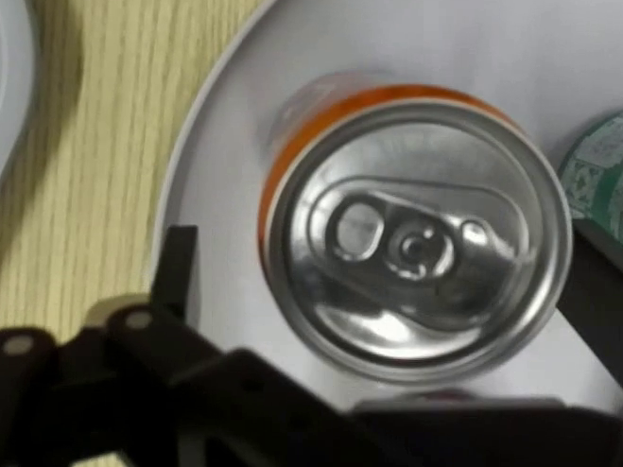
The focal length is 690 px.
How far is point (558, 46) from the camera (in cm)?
21.6
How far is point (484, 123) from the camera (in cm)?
13.6
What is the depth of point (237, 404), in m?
0.087
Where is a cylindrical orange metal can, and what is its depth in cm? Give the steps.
Pixel: (416, 218)
Opposite edges: (394, 382), (433, 85)
Size in the image = √((433 - 394)² + (382 - 85)²) = 300 px
Real size ≈ 6.1 cm
Distance from the camera = focal length · real size / size in the image = 690 · 6.1 / 300 = 14.0 cm
